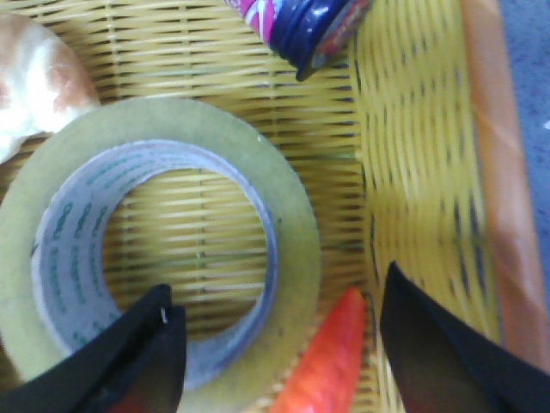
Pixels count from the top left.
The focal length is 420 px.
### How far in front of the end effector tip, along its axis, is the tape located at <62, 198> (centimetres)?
4 cm.

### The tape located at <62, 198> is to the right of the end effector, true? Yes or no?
No.

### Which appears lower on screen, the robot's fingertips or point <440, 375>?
Point <440, 375>.

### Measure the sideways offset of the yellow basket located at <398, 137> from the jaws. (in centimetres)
Right 5 cm.

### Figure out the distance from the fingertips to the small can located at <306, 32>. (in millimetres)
102 mm.

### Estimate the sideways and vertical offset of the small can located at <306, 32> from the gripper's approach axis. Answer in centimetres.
Right 1 cm, up 7 cm.

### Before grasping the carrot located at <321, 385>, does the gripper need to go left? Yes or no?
No.

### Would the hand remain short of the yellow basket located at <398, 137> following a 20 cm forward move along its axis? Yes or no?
No.

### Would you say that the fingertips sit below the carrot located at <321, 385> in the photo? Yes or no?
No.

